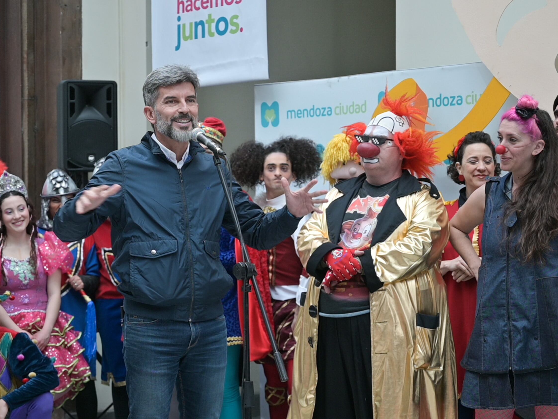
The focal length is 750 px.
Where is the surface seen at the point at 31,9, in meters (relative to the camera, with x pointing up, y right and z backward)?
(1.74, -2.16, -6.50)

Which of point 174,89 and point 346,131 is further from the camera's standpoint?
point 346,131

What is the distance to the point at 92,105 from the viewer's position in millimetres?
5620

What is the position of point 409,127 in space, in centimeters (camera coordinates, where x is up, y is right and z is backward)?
(42, 66, -383)

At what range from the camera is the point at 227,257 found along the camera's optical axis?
4.42 meters

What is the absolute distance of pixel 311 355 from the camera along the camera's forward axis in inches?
144

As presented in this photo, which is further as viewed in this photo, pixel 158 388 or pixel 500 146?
pixel 500 146

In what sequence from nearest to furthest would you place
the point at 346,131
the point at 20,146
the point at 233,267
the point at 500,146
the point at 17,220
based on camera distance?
the point at 233,267
the point at 500,146
the point at 346,131
the point at 17,220
the point at 20,146

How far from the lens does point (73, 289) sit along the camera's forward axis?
508 cm

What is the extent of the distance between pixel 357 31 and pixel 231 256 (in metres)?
4.50

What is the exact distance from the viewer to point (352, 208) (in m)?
3.76

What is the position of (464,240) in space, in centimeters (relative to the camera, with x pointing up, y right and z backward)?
(-15, 91, -371)

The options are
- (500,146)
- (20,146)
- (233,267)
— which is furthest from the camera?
(20,146)

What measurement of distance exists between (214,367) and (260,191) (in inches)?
85.1

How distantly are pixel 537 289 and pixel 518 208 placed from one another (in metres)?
0.36

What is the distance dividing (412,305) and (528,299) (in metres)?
0.56

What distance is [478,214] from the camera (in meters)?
3.61

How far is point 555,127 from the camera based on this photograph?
3.91m

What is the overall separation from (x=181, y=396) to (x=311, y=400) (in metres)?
0.88

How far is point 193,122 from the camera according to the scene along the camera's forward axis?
2.91 m

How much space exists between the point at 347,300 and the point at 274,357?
1.02 meters

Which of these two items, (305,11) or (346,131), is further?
(305,11)

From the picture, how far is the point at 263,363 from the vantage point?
14.9ft
